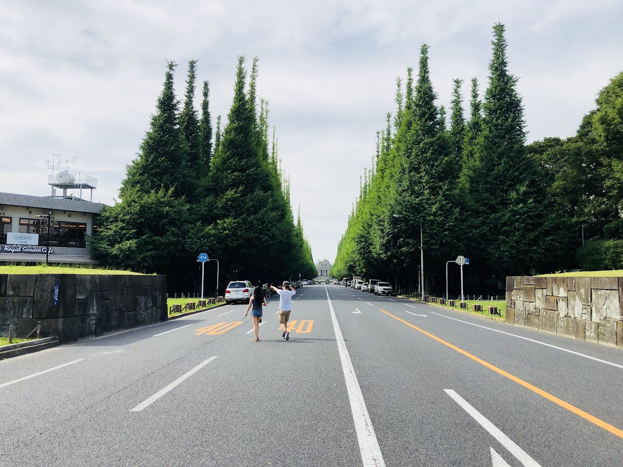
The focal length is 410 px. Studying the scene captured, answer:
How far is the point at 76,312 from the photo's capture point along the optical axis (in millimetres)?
11398

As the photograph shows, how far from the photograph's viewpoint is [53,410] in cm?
506

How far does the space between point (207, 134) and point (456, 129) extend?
30.2 metres

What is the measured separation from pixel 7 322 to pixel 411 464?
10.9m

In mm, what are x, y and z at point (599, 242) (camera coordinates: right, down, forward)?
(23948, 778, 33906)

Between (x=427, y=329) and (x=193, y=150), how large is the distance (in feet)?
123

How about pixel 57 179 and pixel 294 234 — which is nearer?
pixel 57 179

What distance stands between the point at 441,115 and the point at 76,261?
36669 millimetres

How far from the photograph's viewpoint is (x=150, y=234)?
3388cm

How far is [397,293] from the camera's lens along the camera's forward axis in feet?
176

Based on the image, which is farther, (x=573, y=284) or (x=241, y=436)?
(x=573, y=284)

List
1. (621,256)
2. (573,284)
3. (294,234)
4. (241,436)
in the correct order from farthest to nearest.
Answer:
(294,234) → (621,256) → (573,284) → (241,436)

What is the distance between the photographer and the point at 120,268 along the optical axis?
1320 inches

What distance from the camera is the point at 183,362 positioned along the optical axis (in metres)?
8.06

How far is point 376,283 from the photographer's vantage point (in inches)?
2208

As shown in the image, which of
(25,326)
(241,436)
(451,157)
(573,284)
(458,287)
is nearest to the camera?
(241,436)

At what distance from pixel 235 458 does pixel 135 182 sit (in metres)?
37.3

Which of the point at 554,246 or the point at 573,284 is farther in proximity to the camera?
the point at 554,246

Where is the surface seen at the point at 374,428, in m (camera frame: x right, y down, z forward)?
(0.67, 2.08, 4.33)

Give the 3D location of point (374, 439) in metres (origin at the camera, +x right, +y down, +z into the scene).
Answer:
(0.63, 2.04, 4.03)

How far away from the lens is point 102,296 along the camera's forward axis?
12.8m

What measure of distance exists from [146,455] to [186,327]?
11.6 meters

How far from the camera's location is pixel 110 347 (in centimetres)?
1012
